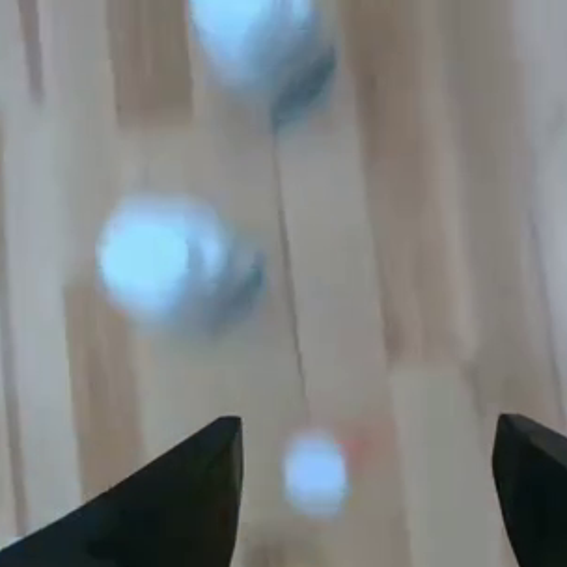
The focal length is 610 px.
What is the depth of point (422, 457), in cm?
29.9
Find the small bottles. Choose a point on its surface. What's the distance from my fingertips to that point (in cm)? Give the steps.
Where the fingertips would meet: at (371, 442), depth ≈ 10.9 cm
Small bottles: at (312, 470), depth ≈ 24.7 cm
Ahead = object depth - fingertip depth = 24.7 - 10.9 = 13.8 cm
Right of the fingertips ≈ -1.1 cm
Down from the fingertips ≈ 3.5 cm
Straight-line distance = √(ahead² + right² + down²) = √(13.8² + (-1.1)² + 3.5²) = 14.3 cm
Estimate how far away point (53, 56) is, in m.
0.35
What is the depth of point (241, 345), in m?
0.32
